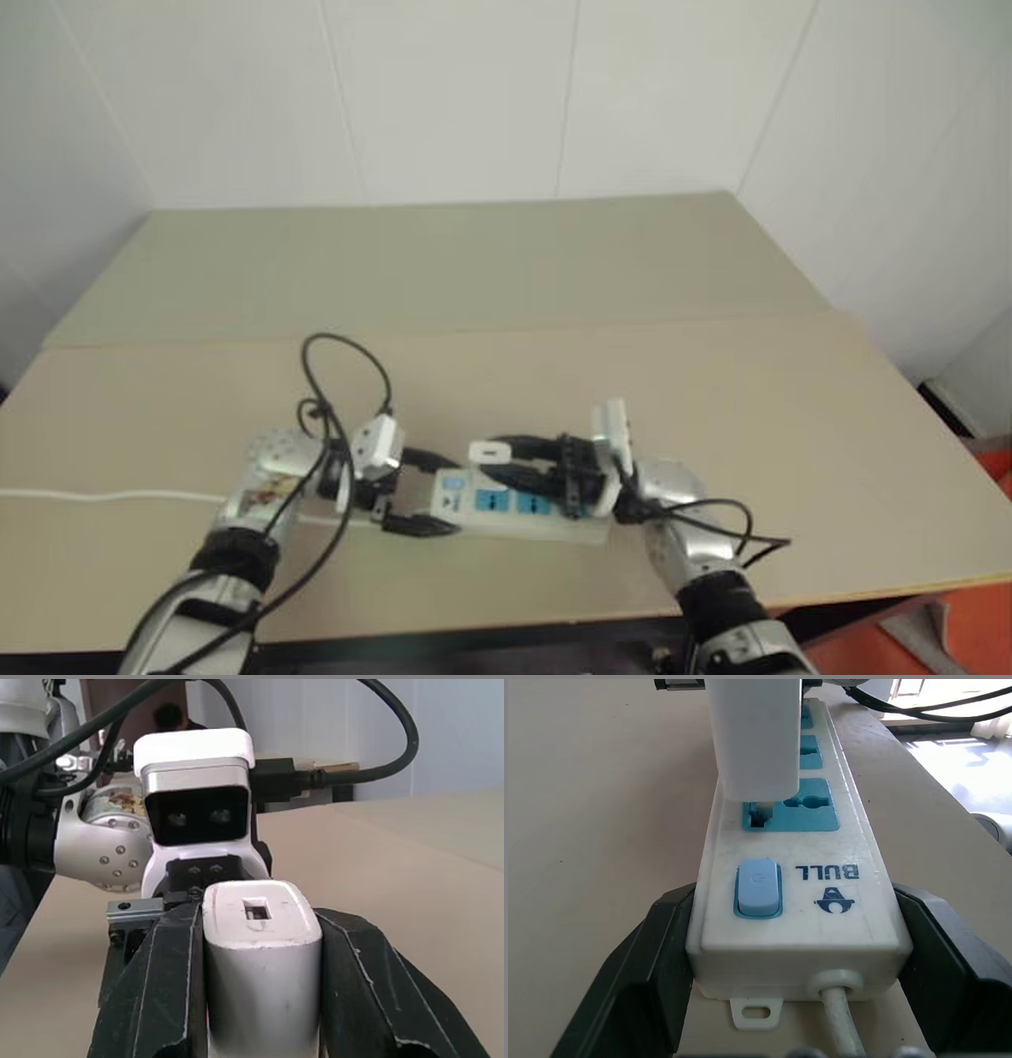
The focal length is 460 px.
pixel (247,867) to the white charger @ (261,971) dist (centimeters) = 13
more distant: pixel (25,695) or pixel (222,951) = pixel (25,695)
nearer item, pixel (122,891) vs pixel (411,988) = pixel (411,988)
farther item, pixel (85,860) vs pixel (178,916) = pixel (85,860)
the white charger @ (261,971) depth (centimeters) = 8
